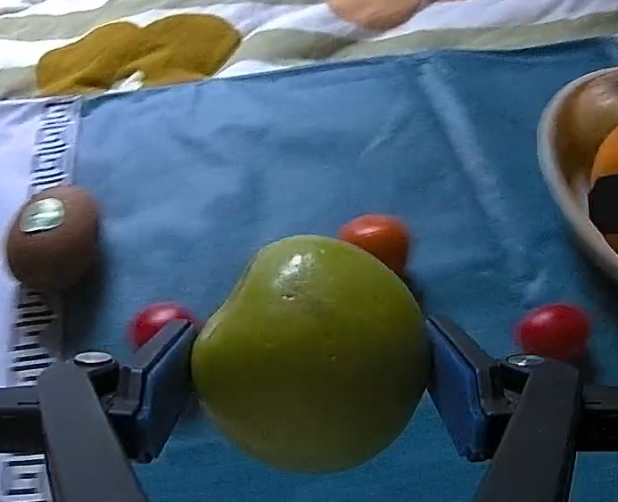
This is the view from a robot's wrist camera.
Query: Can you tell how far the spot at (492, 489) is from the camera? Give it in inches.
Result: 2.9
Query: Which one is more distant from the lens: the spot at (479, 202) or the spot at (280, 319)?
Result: spot at (479, 202)
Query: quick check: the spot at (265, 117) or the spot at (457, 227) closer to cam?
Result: spot at (457, 227)
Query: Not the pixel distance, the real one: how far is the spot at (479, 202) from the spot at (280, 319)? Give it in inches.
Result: 10.6
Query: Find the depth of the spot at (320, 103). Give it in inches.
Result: 16.6
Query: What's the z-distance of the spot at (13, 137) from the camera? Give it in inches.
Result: 15.8
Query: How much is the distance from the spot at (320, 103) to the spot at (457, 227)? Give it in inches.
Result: 5.0
